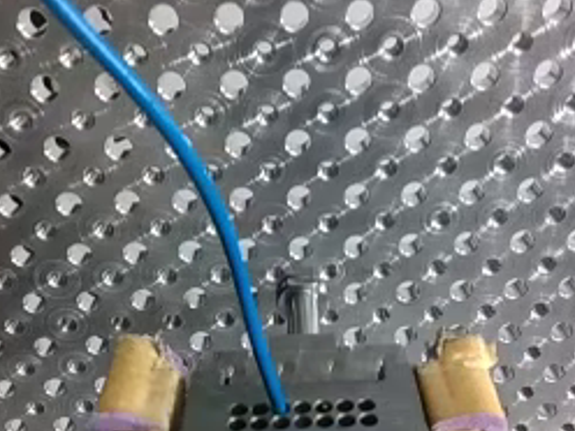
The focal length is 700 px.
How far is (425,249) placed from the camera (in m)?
0.252

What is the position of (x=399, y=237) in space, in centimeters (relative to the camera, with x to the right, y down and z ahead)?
(4.0, 0.8, 25.0)

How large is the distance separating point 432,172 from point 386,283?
46mm

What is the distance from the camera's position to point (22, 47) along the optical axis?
0.725 feet

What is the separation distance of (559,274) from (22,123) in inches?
7.71

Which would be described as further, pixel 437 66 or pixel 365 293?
pixel 365 293

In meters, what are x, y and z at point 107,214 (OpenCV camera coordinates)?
(-0.063, 0.000, 0.245)

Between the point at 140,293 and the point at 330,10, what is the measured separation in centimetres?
12.1

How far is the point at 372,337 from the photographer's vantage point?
27.0 centimetres

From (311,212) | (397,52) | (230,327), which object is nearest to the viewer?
(397,52)

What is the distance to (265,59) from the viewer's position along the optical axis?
0.732 ft

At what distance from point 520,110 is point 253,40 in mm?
89

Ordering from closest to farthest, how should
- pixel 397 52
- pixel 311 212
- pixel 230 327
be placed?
pixel 397 52
pixel 311 212
pixel 230 327

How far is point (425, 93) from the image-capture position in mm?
228

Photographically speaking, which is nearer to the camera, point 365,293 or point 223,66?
point 223,66

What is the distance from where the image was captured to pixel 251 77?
0.739 feet

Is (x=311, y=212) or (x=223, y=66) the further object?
(x=311, y=212)

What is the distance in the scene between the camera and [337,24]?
219mm

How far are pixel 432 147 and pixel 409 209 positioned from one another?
0.024 metres

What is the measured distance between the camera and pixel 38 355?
0.271m

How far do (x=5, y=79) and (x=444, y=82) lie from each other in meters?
0.139

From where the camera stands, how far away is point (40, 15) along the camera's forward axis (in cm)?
21.7

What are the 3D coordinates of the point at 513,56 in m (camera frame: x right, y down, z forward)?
(0.071, -0.050, 0.223)
